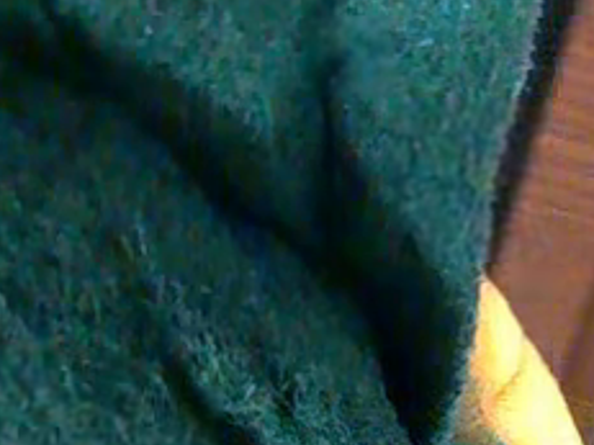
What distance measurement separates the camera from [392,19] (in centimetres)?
7.7

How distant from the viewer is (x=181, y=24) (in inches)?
3.08

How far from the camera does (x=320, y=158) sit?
0.085 metres

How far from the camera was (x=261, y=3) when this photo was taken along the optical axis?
0.258 ft

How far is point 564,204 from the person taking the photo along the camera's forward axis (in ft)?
0.813

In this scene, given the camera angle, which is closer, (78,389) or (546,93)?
(78,389)

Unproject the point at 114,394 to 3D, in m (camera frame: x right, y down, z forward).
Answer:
(-0.017, 0.016, 0.081)

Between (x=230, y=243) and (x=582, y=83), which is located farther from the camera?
(x=582, y=83)

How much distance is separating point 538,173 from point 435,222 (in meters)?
0.180

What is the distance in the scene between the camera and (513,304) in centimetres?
25.0

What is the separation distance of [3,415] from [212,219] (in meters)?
0.026

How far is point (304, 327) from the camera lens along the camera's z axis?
0.083m

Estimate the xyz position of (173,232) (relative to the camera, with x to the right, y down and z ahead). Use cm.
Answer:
(-1.2, 0.1, 8.2)

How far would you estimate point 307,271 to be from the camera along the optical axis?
8.7 cm

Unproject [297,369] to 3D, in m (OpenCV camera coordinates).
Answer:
(0.000, 0.014, 0.080)

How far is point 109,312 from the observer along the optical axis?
0.263ft

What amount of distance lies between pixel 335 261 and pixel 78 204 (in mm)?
26

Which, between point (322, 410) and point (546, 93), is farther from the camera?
point (546, 93)

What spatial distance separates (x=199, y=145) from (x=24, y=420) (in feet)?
0.100
